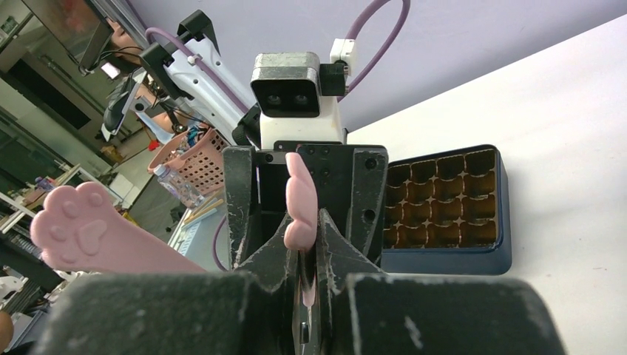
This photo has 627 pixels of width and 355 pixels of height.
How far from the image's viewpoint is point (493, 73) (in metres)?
0.672

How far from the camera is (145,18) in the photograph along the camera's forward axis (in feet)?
2.441

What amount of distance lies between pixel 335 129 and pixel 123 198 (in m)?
4.682

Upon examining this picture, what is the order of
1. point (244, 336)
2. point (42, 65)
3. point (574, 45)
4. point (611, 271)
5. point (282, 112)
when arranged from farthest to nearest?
point (42, 65)
point (574, 45)
point (611, 271)
point (282, 112)
point (244, 336)

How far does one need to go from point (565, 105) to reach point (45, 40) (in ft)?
17.819

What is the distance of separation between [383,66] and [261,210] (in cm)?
61.9

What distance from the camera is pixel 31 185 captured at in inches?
160.54

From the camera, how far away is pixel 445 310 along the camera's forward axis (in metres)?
0.032

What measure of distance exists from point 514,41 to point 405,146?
1.048 ft

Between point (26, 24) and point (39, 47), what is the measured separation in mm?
269

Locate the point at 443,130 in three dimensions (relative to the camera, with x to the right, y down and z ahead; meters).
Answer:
(0.261, -0.096, 0.633)

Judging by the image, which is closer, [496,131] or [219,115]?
[219,115]

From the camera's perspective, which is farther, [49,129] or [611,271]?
[49,129]

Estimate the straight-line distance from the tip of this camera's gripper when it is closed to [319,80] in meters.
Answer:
0.096

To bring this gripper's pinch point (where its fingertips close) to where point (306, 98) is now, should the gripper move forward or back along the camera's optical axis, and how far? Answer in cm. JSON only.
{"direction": "forward", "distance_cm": 6.3}

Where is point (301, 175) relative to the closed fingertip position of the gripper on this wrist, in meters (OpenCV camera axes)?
(-0.002, -0.018, -0.042)

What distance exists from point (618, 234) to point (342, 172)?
0.353 m

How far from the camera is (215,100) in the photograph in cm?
37.1

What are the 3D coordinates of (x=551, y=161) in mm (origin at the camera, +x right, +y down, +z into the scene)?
(346, -25, 457)

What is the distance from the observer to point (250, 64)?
0.781m

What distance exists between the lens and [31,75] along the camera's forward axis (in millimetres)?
4095

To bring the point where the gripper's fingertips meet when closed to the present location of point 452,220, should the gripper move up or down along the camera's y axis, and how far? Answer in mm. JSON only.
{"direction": "down", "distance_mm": 41}

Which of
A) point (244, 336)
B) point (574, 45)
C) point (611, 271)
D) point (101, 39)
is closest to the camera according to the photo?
point (244, 336)

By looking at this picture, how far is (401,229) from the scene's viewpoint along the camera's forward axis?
459 mm

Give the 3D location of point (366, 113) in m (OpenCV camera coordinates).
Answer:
(0.141, -0.169, 0.829)

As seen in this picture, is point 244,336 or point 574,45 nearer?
point 244,336

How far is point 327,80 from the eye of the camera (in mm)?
205
